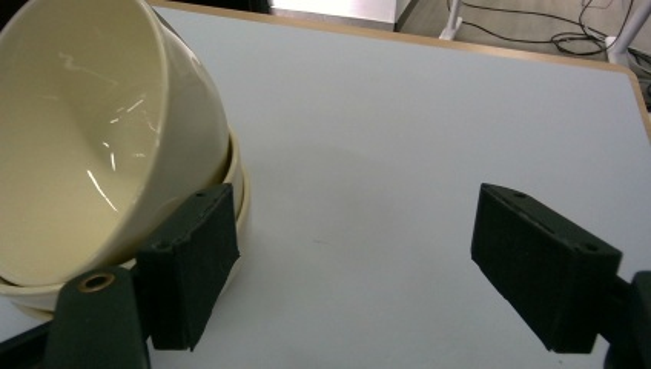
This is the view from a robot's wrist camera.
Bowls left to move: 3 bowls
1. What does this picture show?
It shows a stack of cream bowls on a pale table, seen between the dark fingers of a gripper.
2. What's the distance from my viewpoint to the stacked cream bowls located at (94, 154)? Tell me briefly.
Depth: 191 mm.
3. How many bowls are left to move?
3 bowls
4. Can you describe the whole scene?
A pale grey table with a light wooden edge fills most of the view, and glossy cream bowls are stacked on its left side, with the top one tilted. Two dark gripper fingers reach in from the lower left and right. Beyond the table, some black cables lie on the floor near light-coloured legs.
5. Ranking the spot at pixel (512, 33) and the spot at pixel (327, 306) by distance from the camera, which comes out farther? Answer in a sentence.
The spot at pixel (512, 33) is the farther one.
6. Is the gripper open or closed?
The gripper is open.
